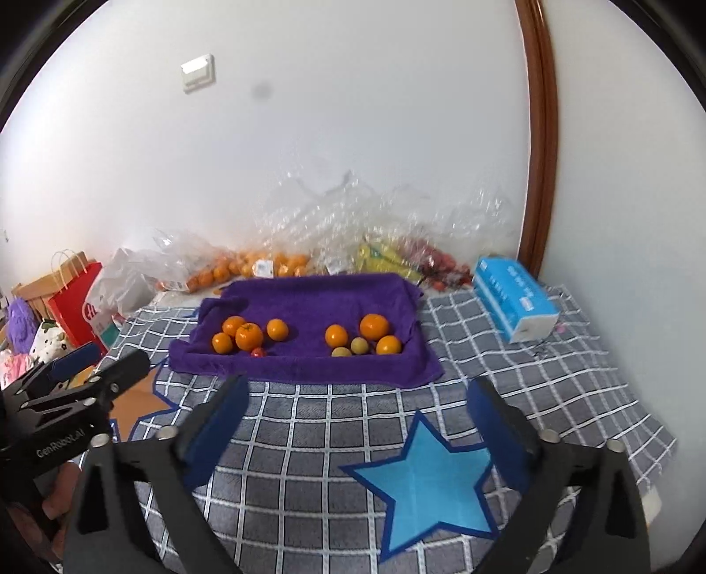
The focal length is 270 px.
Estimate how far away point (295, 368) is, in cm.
32.8
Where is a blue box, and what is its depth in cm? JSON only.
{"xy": [523, 313], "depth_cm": 33.2}
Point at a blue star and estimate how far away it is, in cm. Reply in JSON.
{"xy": [430, 487], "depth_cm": 21.2}
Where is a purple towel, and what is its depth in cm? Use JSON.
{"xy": [309, 303], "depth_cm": 47.9}
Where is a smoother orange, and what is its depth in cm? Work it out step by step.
Position in the image: (373, 326)
Opposite edges: (359, 327), (389, 327)
Size in the image = 389 − 359 = 30 px
True size ≈ 4.3 cm
Depth = focal length × true size / size in the image = 270 × 4.3 / 30 = 38.7 cm
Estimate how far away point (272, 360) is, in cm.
32.7
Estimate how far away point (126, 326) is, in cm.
43.6
